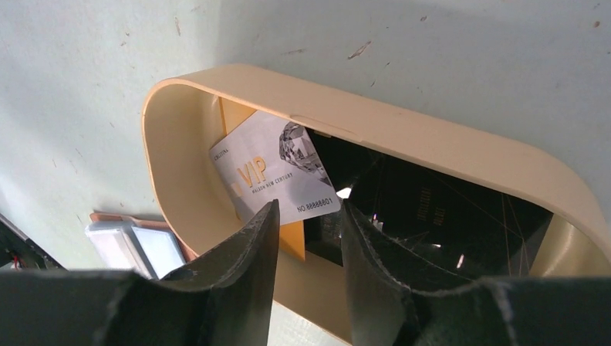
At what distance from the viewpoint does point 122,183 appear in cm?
28.7

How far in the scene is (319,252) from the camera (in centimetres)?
17.7

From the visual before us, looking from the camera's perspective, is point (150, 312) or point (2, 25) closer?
point (150, 312)

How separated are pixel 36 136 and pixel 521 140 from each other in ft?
1.36

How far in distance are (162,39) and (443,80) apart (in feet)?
0.50

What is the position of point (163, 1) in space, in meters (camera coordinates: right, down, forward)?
(-0.074, -0.090, 0.173)

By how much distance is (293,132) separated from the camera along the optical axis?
5.43 inches

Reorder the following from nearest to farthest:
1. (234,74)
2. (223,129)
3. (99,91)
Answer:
1. (234,74)
2. (223,129)
3. (99,91)

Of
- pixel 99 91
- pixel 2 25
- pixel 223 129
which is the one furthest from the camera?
pixel 2 25

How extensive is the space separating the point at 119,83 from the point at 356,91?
17.2 cm

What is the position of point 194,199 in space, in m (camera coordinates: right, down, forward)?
(-0.063, 0.015, 0.191)

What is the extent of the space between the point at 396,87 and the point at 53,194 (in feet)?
1.37

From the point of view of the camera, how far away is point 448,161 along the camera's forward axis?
9.4 cm

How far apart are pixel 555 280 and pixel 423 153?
6.7cm

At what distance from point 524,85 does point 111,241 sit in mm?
339

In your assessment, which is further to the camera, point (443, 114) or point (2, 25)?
point (2, 25)

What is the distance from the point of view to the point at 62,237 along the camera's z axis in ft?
1.46

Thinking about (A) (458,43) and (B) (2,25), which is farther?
(B) (2,25)

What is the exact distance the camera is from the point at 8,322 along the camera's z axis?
3.1 centimetres

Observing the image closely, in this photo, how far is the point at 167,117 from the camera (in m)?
0.16

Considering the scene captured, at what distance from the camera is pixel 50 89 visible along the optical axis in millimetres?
279

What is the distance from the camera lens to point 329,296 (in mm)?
165

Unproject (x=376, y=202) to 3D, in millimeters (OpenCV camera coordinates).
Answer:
(30, 12, 137)
